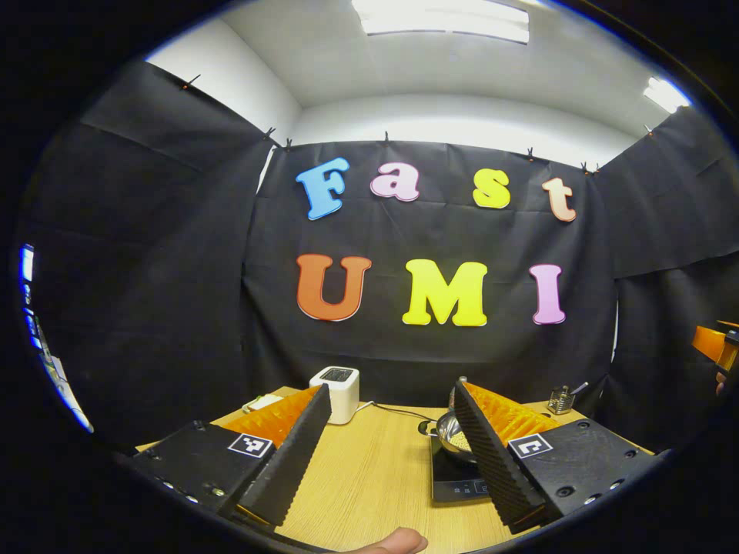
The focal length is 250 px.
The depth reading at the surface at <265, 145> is 1127 millimeters.
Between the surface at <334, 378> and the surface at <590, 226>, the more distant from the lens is the surface at <590, 226>.
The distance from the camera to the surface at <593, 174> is 925 millimeters.
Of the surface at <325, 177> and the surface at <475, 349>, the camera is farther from the surface at <325, 177>.
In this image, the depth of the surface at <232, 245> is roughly 966 millimeters.
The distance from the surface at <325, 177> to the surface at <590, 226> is 1396 millimeters.
